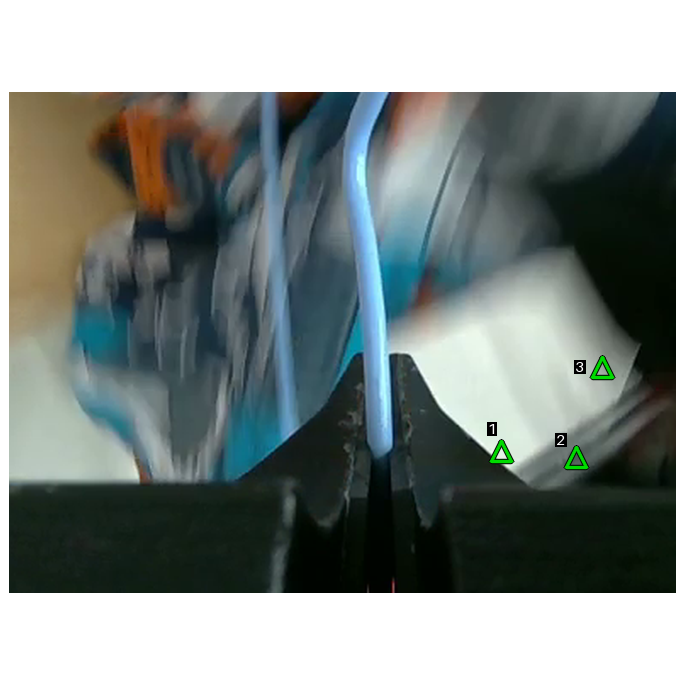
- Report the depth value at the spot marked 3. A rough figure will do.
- 68cm
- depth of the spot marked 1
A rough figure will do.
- 61cm
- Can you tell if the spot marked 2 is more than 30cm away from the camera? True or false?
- true
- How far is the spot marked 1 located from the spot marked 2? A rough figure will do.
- 9cm
